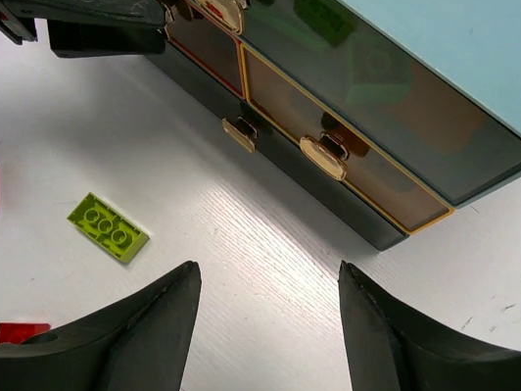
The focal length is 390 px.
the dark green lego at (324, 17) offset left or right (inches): right 0.9
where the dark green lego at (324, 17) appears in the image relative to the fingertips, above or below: above
